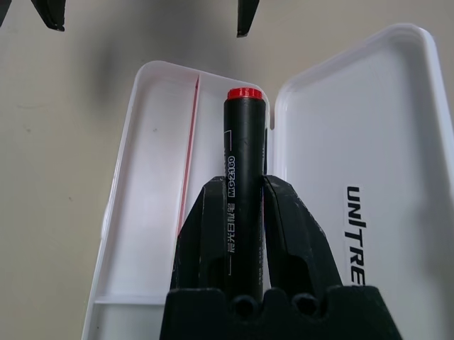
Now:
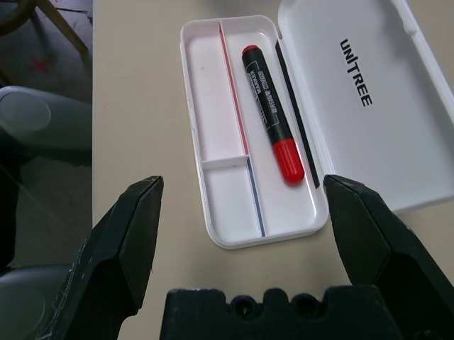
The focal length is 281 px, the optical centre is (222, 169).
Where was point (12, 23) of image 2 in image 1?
out of view
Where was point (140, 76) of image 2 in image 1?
[54, 112]
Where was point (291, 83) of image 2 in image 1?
hidden
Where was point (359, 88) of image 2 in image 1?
[354, 269]
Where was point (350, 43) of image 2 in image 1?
[361, 198]
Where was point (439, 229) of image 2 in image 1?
out of view
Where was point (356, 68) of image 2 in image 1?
[359, 238]
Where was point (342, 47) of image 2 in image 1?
[349, 196]
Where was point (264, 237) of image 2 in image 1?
out of view
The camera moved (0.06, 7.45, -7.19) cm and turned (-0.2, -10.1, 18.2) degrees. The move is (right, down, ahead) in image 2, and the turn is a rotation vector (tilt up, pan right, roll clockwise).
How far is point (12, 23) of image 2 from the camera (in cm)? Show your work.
Same point in image 1: out of view, so can't triangulate
Depth by eye ≈ 100.6 cm
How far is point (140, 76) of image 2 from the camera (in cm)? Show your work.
Same point in image 1: (54, 112)
Lens distortion: small
With the camera's turn undone = (54, 112) rotated by (0.2, 10.1, -18.2) degrees = (106, 159)
Shift in y = 159 - 76 = 83 px
Pixels from centre = 159 - 169 = -10 px
Depth = (focal length · move down - pixels from centre · move ahead) / shift = (281 · 7.45 - (-10) · (-7.19)) / 83 = (2093.45 - 71.9) / 83 = 2021.55 / 83 = 24.4 cm
